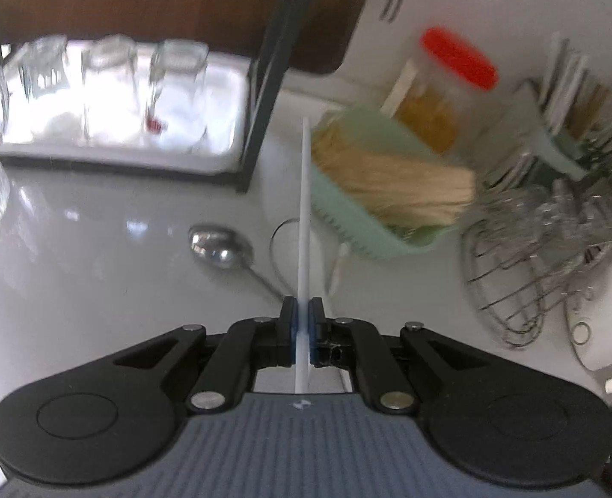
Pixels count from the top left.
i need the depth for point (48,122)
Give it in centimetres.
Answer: About 22 cm from the camera.
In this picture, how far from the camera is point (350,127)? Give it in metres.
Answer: Maybe 0.30 m.
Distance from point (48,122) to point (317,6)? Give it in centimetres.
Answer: approx 28 cm
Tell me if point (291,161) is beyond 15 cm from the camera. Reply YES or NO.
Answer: YES
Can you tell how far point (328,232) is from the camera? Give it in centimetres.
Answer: 29 cm or so.
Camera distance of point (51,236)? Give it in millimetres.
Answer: About 202 mm from the camera.
